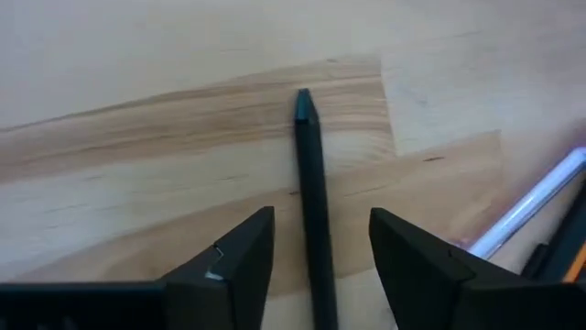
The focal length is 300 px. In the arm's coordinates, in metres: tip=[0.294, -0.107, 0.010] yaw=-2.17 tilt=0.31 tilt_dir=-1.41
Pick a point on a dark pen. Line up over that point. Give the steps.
Dark pen: pixel (311, 174)
Going straight down, the gripper lands at: (317, 215)
Error right in the image ≈ -0.002 m
Error up in the image ≈ 0.016 m
Image right, in the arm's axes = (cos(yaw), sin(yaw)) = (cos(-2.17), sin(-2.17)) = (-0.564, -0.826)
Image up, in the arm's axes = (-sin(yaw), cos(yaw)) = (0.826, -0.564)
Move = error right × image right + error up × image up = -0.002 × (-0.564, -0.826) + 0.016 × (0.826, -0.564) = (0.014, -0.007) m
Goal = tip + move = (0.294, -0.107) + (0.014, -0.007) = (0.308, -0.114) m
Distance to move = √(0.014² + (-0.007)²) = 0.016 m
Lined up already (within 0.02 m)? 0.016 < 0.02, so yes
